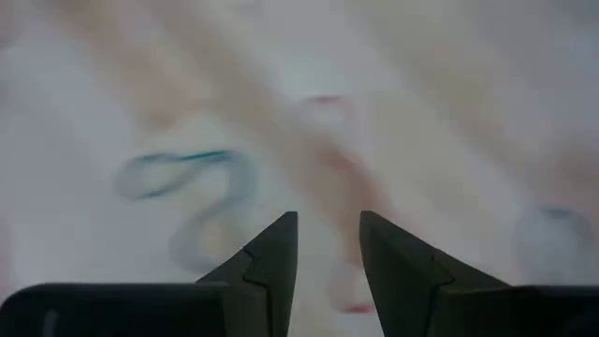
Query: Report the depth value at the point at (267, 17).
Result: ~20.8 cm
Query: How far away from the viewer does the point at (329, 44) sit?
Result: ~20.9 cm
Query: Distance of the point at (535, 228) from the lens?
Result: ~20.9 cm
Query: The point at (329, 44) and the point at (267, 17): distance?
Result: ~4.7 cm
